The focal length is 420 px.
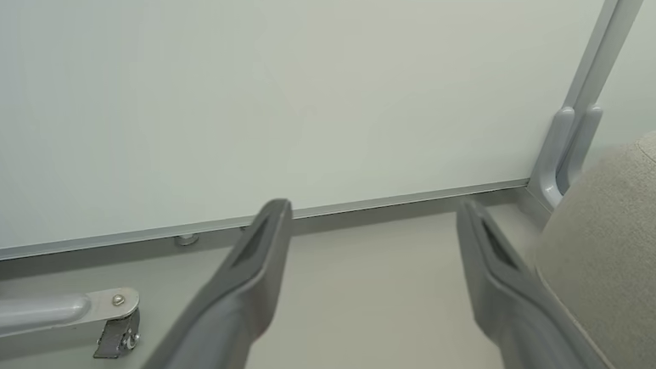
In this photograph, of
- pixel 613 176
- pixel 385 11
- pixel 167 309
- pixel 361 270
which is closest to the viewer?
pixel 613 176

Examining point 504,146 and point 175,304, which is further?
point 504,146

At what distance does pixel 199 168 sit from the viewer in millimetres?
594

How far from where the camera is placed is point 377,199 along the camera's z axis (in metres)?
0.722

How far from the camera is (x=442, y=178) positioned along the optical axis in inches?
28.91

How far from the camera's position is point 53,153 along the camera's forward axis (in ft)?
1.735

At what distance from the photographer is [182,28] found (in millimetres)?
482

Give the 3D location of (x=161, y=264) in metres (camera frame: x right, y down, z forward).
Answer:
(-0.266, 0.129, 0.686)

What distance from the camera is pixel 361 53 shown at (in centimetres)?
55.5

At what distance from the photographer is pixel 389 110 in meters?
0.621

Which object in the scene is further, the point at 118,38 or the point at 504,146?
the point at 504,146

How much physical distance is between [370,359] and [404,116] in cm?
35.9

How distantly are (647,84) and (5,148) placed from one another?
3.339 feet

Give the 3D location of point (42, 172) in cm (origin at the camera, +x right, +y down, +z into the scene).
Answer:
(-35.4, -1.5, 53.8)

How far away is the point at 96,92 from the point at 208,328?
1.671 feet

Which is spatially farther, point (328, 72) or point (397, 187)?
point (397, 187)

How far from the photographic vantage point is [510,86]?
0.651 m

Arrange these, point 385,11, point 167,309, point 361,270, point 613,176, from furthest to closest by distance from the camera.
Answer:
point 361,270, point 167,309, point 385,11, point 613,176

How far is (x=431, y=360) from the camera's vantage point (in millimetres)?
564

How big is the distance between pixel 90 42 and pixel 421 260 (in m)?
0.566

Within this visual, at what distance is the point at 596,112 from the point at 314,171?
0.531 metres

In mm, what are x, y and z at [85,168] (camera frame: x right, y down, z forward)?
(-308, -20, 550)

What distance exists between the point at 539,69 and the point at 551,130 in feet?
0.448
